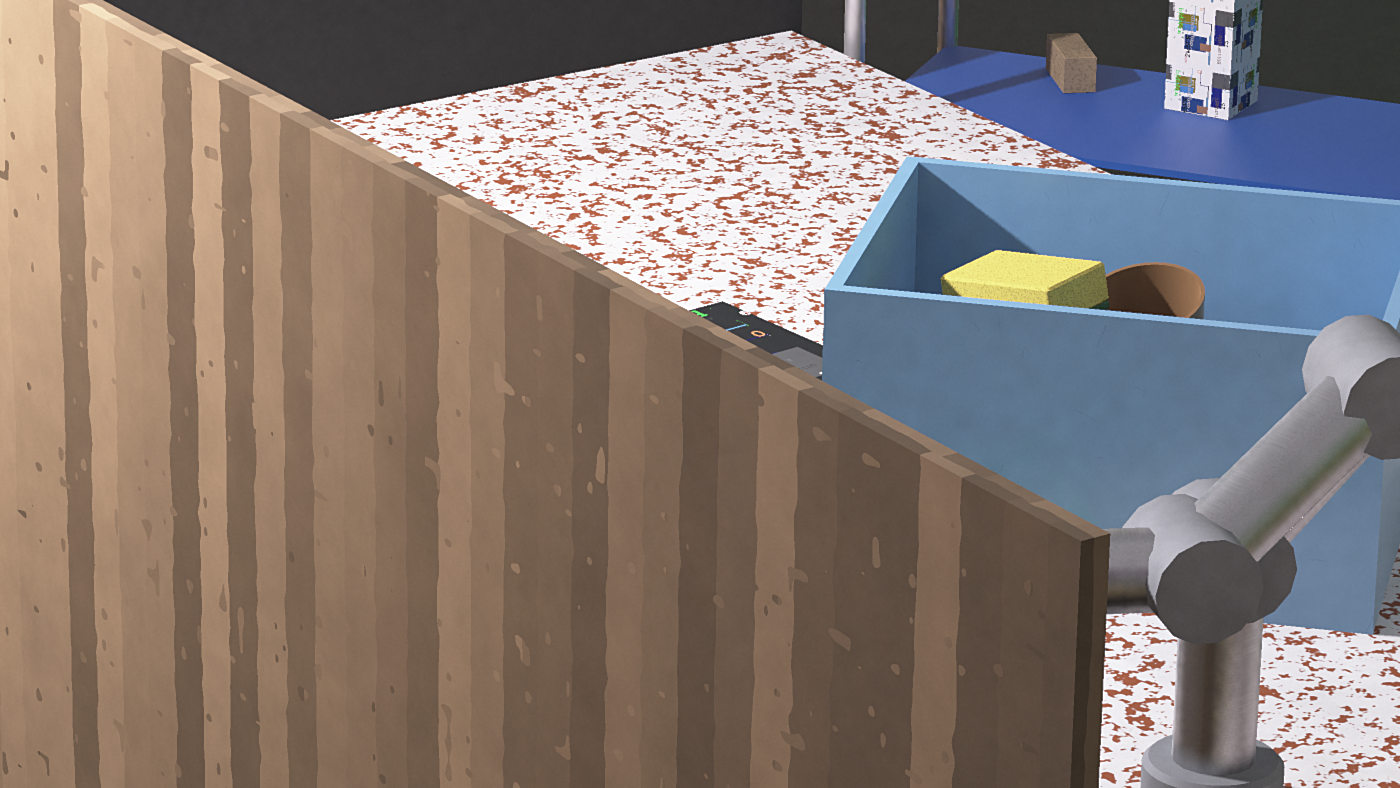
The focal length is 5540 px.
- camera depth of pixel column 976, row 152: 4.87 meters
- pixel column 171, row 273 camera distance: 3.78 meters
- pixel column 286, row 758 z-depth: 3.78 meters
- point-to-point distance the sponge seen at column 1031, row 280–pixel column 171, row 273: 0.63 meters
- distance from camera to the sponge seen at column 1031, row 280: 3.99 meters
